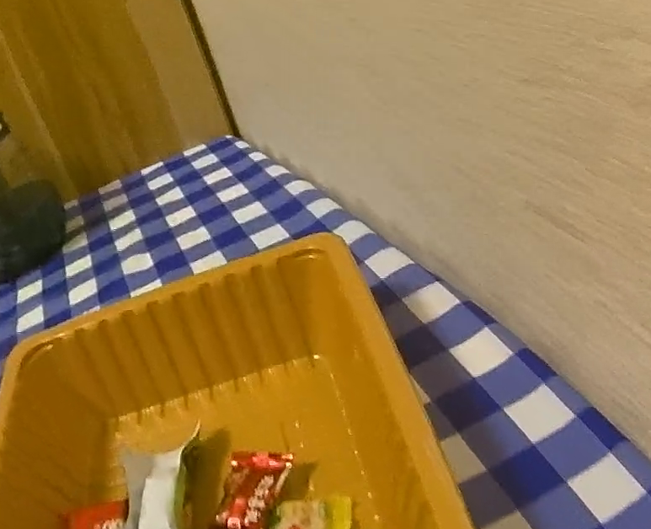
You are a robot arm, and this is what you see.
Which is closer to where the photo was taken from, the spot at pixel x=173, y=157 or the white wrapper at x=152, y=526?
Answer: white wrapper at x=152, y=526
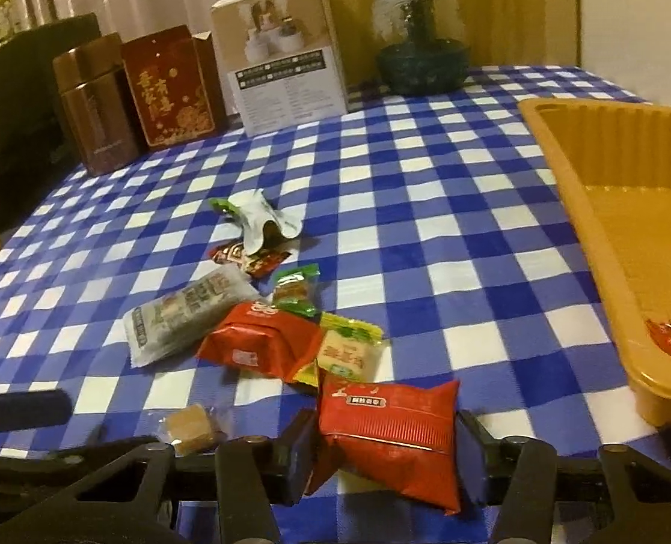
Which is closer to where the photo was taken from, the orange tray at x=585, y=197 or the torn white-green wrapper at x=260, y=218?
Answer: orange tray
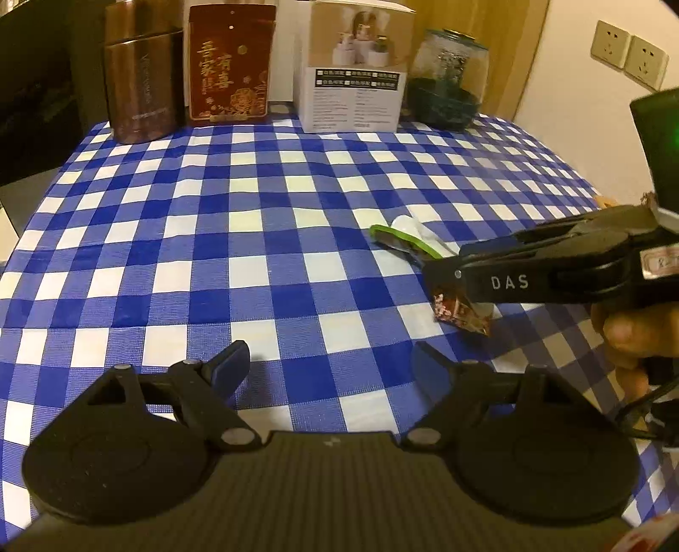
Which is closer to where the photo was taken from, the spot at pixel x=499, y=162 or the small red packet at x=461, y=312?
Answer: small red packet at x=461, y=312
